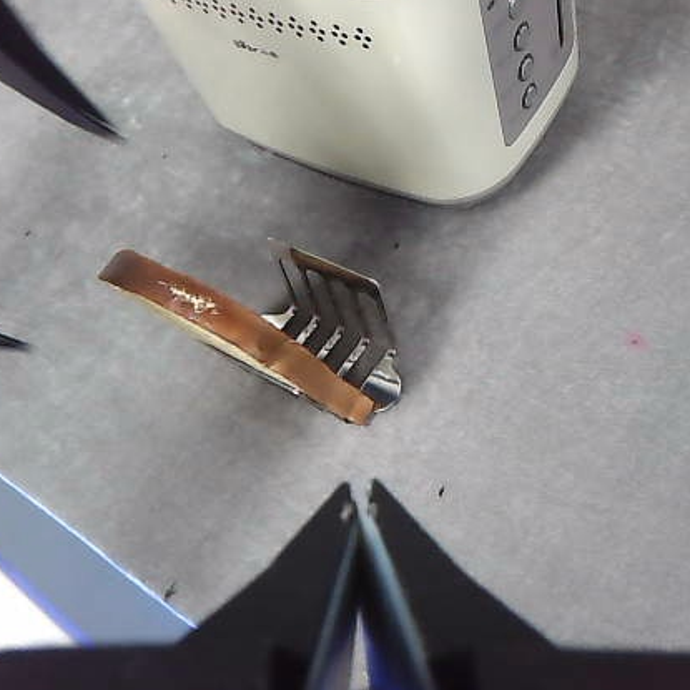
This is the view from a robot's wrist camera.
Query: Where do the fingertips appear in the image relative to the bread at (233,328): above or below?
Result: below
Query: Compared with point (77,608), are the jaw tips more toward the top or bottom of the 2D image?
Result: top
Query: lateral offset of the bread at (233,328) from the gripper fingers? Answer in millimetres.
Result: left: 55 millimetres
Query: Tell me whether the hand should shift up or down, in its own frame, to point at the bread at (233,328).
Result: down
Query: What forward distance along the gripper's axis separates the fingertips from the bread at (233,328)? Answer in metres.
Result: 0.199 metres
